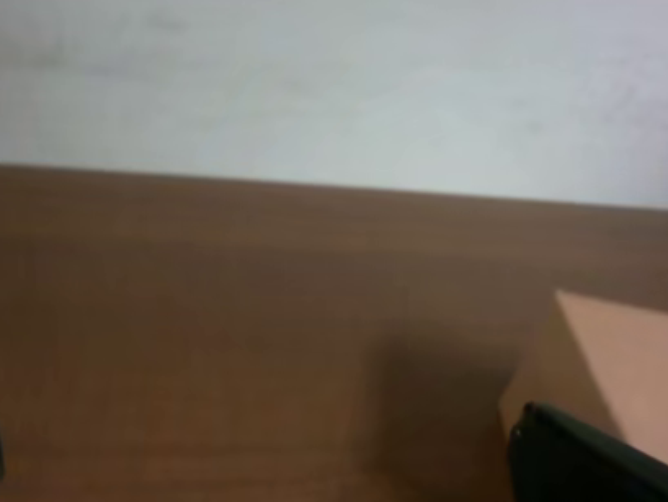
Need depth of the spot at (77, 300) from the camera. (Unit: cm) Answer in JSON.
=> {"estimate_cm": 40.0}
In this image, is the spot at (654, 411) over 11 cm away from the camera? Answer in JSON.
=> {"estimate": true}
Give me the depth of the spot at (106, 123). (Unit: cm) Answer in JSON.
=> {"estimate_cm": 57.1}
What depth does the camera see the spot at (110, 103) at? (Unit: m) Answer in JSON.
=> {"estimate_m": 0.561}
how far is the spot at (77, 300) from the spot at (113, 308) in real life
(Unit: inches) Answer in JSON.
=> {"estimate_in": 1.2}
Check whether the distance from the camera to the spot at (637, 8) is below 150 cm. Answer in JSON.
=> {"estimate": true}
